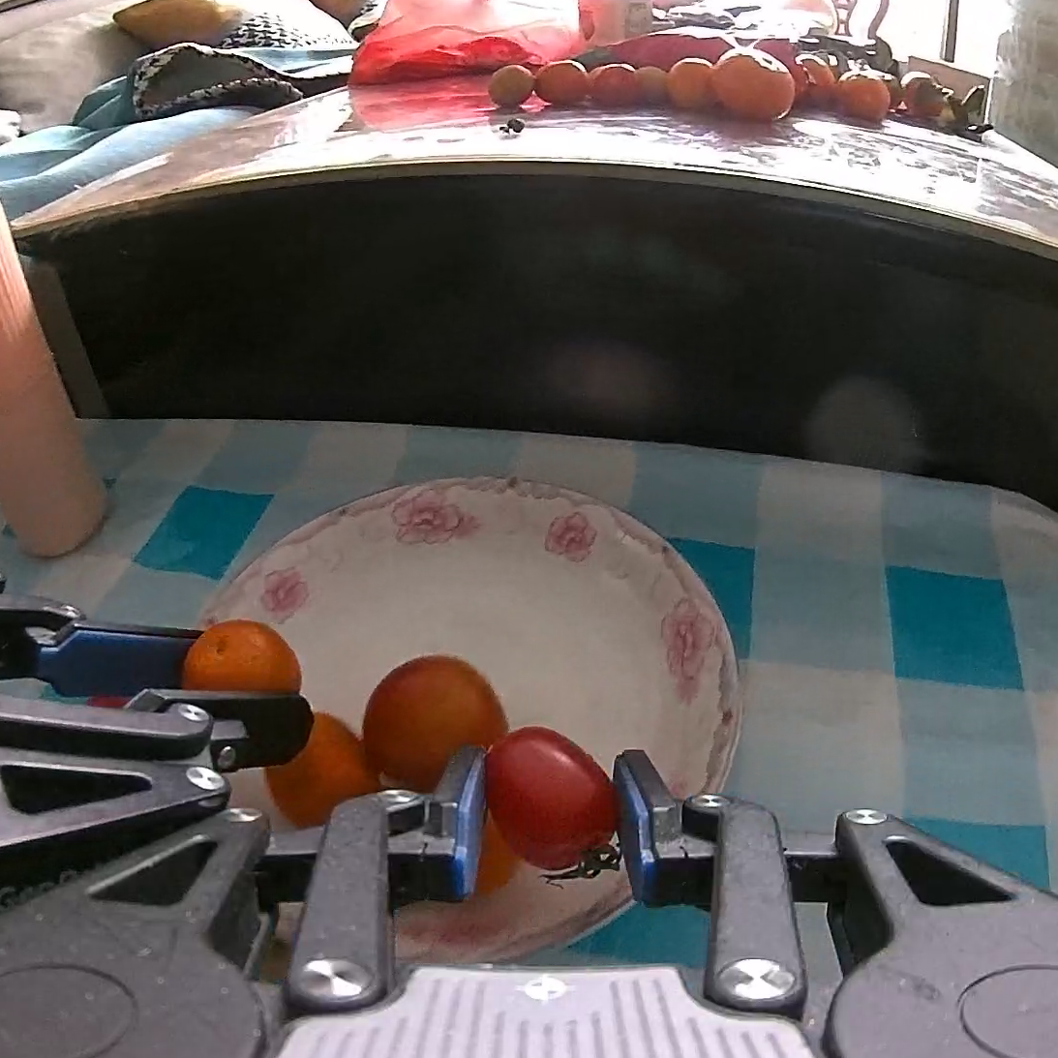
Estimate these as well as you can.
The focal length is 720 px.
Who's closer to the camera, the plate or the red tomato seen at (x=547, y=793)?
The red tomato.
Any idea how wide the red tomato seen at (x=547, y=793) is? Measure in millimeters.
23 millimeters.
